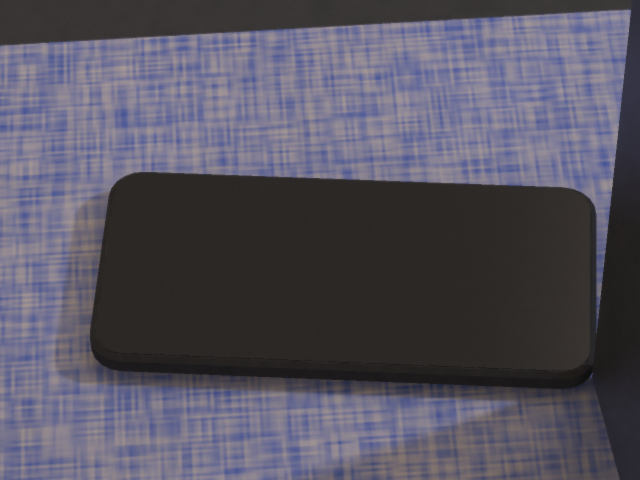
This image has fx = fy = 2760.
Operator: What's the length of the vector from the phone near <347, 280> to the surface at <83, 420> in inches? Round it.
Robot: 4 inches.
Operator: depth of the surface at <83, 420>
(in inches) Round it.
Robot: 33 inches.
Operator: Is the surface at <596, 75> farther from the camera than the surface at <87, 8>, or is it the other way around?
Robot: The surface at <87, 8>.
Operator: How much distance separates the camera from the phone near <347, 280> in inches? Round it.
Robot: 33 inches.
Operator: Between the surface at <0, 42> and the surface at <50, 292>, what's closest to the camera?
Robot: The surface at <50, 292>.
Operator: is the surface at <516, 369> further away than 19 inches from cam
True or false?
Robot: True.
